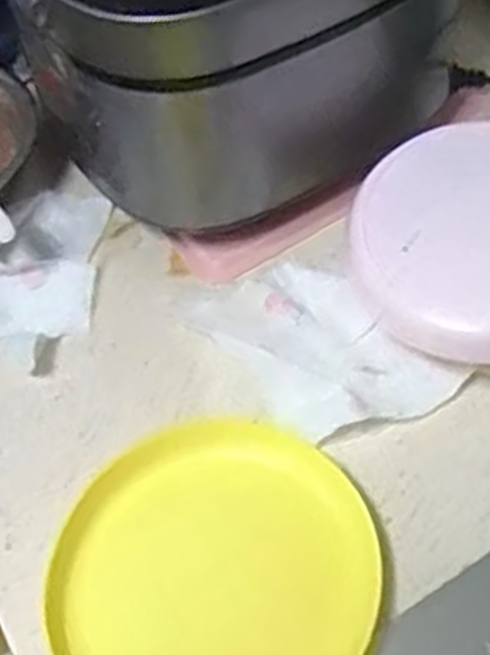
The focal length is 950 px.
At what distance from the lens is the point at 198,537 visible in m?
0.551

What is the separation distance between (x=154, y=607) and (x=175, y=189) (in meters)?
0.262

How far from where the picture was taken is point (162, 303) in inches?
26.31

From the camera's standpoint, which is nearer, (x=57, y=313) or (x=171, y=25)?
(x=171, y=25)

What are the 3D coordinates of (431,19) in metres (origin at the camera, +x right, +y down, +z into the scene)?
(0.126, -0.210, 0.628)

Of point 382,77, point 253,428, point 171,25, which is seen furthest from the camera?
point 382,77

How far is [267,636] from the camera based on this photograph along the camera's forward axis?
517mm

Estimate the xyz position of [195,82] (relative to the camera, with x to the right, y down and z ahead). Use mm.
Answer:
(-29, -141, 544)

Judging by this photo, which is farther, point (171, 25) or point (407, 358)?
point (407, 358)

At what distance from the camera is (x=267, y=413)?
604 millimetres

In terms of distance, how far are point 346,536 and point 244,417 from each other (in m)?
0.095

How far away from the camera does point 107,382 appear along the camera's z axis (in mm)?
640

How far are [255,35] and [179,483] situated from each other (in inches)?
10.47

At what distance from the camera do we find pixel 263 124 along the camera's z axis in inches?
23.79

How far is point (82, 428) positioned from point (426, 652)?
0.251 m

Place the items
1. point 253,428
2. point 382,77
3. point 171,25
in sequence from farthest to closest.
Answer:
point 382,77
point 253,428
point 171,25

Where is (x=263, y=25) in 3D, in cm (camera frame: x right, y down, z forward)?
(1.0, -17.5, 54.4)

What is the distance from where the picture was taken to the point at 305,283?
2.140 feet

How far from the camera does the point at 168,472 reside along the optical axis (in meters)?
0.576

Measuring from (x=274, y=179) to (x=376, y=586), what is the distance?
0.929 ft

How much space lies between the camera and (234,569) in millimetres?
540

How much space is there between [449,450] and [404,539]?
0.064 m

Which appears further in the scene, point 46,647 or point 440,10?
point 440,10
